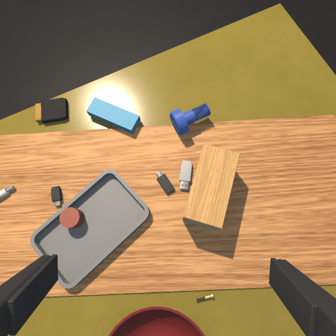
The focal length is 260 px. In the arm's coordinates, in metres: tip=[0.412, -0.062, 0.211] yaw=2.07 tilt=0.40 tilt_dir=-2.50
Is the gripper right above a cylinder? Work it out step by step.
Cylinder: at (72, 218)
Spot straight below the gripper: (174, 251)
Error right in the image ≈ -0.136 m
Error up in the image ≈ 0.040 m
Image right, in the arm's axes = (cos(yaw), sin(yaw)) = (cos(2.07), sin(2.07)) = (-0.479, 0.878)
Image up, in the arm's axes = (-sin(yaw), cos(yaw)) = (-0.878, -0.479)
Move = error right · image right + error up · image up = -0.136 · (-0.479, 0.878) + 0.040 · (-0.878, -0.479) = (0.030, -0.139) m
New position = tip + move = (0.412, -0.062) + (0.030, -0.139) = (0.442, -0.201) m
Distance to move = √(0.030² + (-0.139)²) = 0.142 m
Lined up (within 0.02 m)? 0.142 ≥ 0.02, so no
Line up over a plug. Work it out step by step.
Plug: at (164, 182)
Spot straight below the gripper: (174, 251)
Error right in the image ≈ -0.015 m
Error up in the image ≈ 0.094 m
Image right, in the arm's axes = (cos(yaw), sin(yaw)) = (cos(2.07), sin(2.07)) = (-0.479, 0.878)
Image up, in the arm's axes = (-sin(yaw), cos(yaw)) = (-0.878, -0.479)
Move = error right · image right + error up · image up = -0.015 · (-0.479, 0.878) + 0.094 · (-0.878, -0.479) = (-0.075, -0.058) m
New position = tip + move = (0.412, -0.062) + (-0.075, -0.058) = (0.337, -0.120) m
Distance to move = √((-0.075)² + (-0.058)²) = 0.095 m
Lined up to begin with (within 0.02 m)? 0.095 ≥ 0.02, so no
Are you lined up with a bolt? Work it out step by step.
Bolt: at (205, 297)
Spot straight below the gripper: (174, 251)
Error right in the image ≈ 0.042 m
Error up in the image ≈ -0.056 m
Image right, in the arm's axes = (cos(yaw), sin(yaw)) = (cos(2.07), sin(2.07)) = (-0.479, 0.878)
Image up, in the arm's axes = (-sin(yaw), cos(yaw)) = (-0.878, -0.479)
Move = error right · image right + error up · image up = 0.042 · (-0.479, 0.878) + (-0.056) · (-0.878, -0.479) = (0.029, 0.064) m
New position = tip + move = (0.412, -0.062) + (0.029, 0.064) = (0.441, 0.002) m
Distance to move = √(0.029² + 0.064²) = 0.070 m
Lined up (within 0.02 m)? 0.070 ≥ 0.02, so no
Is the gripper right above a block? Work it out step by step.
Block: at (211, 188)
Spot straight below the gripper: (174, 251)
Error right in the image ≈ 0.046 m
Error up in the image ≈ 0.078 m
Image right, in the arm's axes = (cos(yaw), sin(yaw)) = (cos(2.07), sin(2.07)) = (-0.479, 0.878)
Image up, in the arm's axes = (-sin(yaw), cos(yaw)) = (-0.878, -0.479)
Move = error right · image right + error up · image up = 0.046 · (-0.479, 0.878) + 0.078 · (-0.878, -0.479) = (-0.091, 0.003) m
New position = tip + move = (0.412, -0.062) + (-0.091, 0.003) = (0.321, -0.059) m
Distance to move = √((-0.091)² + 0.003²) = 0.091 m
Lined up (within 0.02 m)? 0.091 ≥ 0.02, so no
